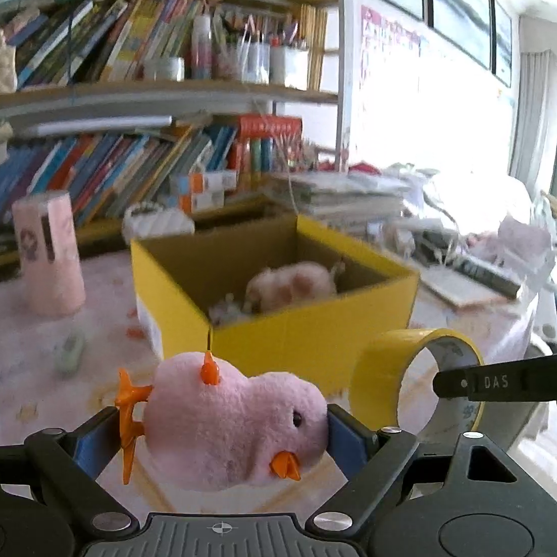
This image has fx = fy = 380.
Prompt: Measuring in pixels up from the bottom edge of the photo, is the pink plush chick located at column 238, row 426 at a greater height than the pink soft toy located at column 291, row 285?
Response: no

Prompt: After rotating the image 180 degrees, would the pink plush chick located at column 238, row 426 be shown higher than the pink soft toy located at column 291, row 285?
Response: yes

